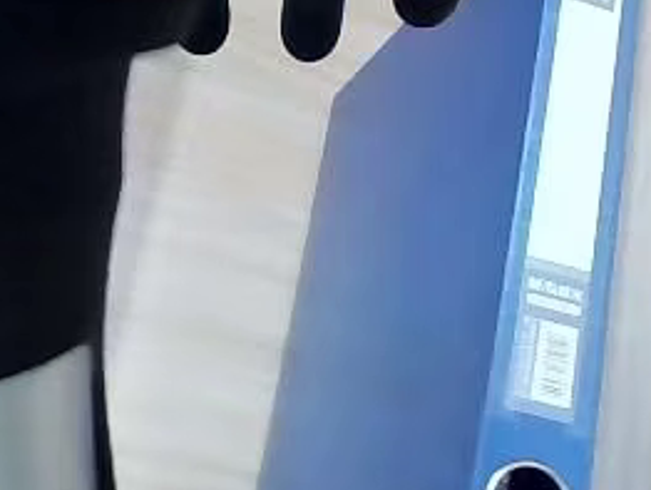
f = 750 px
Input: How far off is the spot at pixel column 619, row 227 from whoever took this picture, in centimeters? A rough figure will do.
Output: It's about 25 cm away.
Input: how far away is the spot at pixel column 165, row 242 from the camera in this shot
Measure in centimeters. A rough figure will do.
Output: 45 cm from the camera.
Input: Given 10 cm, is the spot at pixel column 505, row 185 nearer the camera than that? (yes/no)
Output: No
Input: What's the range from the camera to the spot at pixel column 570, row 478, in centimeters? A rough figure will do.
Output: 24 cm, roughly.
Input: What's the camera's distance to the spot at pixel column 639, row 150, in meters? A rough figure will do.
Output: Close to 0.25 m.
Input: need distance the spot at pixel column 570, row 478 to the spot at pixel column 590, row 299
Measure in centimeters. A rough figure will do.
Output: ~5 cm
